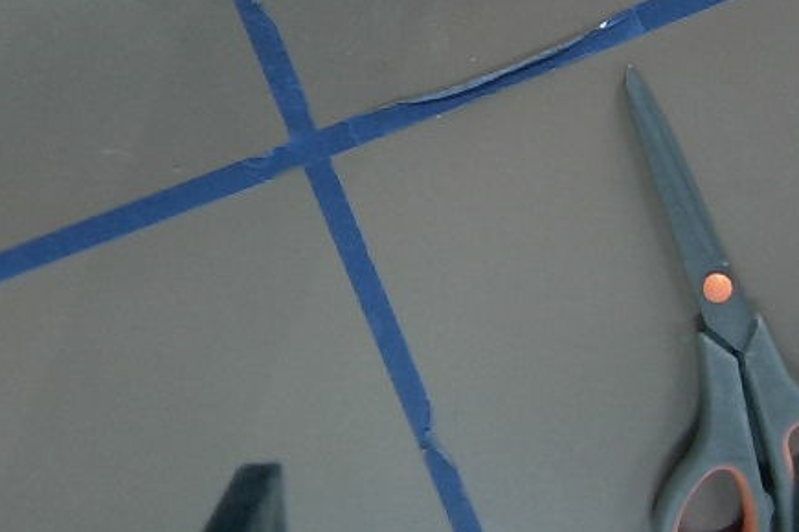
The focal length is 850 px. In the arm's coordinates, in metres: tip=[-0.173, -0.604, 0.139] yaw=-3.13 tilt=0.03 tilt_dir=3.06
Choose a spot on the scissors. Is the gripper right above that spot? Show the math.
Scissors: pixel (753, 411)
Going straight down, the gripper lands at: (497, 297)
Error right in the picture ≈ 0.089 m
Error up in the picture ≈ -0.042 m
Picture right, in the arm's axes = (cos(yaw), sin(yaw)) = (cos(-3.13), sin(-3.13)) = (-1.000, -0.012)
Picture up, in the arm's axes = (-sin(yaw), cos(yaw)) = (0.012, -1.000)
Move = error right × picture right + error up × picture up = 0.089 × (-1.000, -0.012) + (-0.042) × (0.012, -1.000) = (-0.090, 0.041) m
Goal = tip + move = (-0.173, -0.604) + (-0.090, 0.041) = (-0.263, -0.563) m
Length of the move = √((-0.090)² + 0.041²) = 0.099 m
Lined up (within 0.02 m)? 0.099 ≥ 0.02, so no
